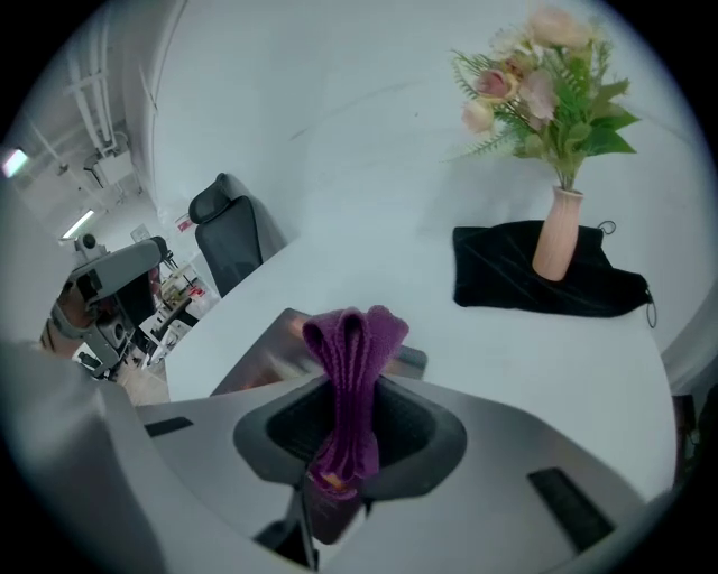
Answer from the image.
The distance of the surface at column 227, row 156 from the surface at column 348, row 183 is about 23.7 inches.
The z-distance from the camera to the surface at column 296, row 394 is 3.0 inches.
From the lens, the surface at column 347, row 422 is about 3.4 inches away.
The purple cloth near column 357, row 335 lies at roughly 4.0 inches from the camera.
The segment joining the surface at column 300, row 288 and the purple cloth near column 357, row 335 has a length of 10.4 inches.
The camera sees the surface at column 370, row 247 at a depth of 15.3 inches.
From where the picture was taken, the surface at column 309, row 307 is about 11.1 inches away.
